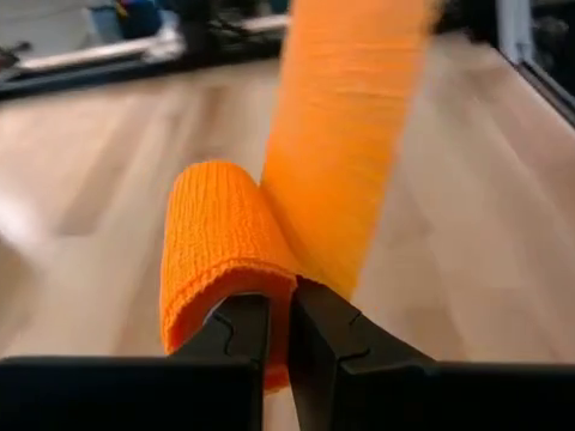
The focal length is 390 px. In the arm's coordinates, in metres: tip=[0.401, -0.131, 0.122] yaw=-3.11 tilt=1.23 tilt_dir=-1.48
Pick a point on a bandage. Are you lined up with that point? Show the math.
Bandage: at (221, 259)
Going straight down, the gripper lands at: (269, 286)
Gap right in the image ≈ -0.009 m
Gap up in the image ≈ -0.009 m (as if seen from straight overhead; perspective puts the point's pixel above the landing spot)
Image right, in the arm's axes = (cos(yaw), sin(yaw)) = (cos(-3.11), sin(-3.11)) = (-1.000, -0.032)
Image up, in the arm's axes = (-sin(yaw), cos(yaw)) = (0.032, -1.000)
Move = gap right × image right + gap up × image up = -0.009 × (-1.000, -0.032) + (-0.009) × (0.032, -1.000) = (0.009, 0.009) m
Target = tip + move = (0.401, -0.131) + (0.009, 0.009) = (0.410, -0.122) m
Distance to move = √(0.009² + 0.009²) = 0.013 m
Lined up (within 0.02 m)? 0.013 < 0.02, so yes
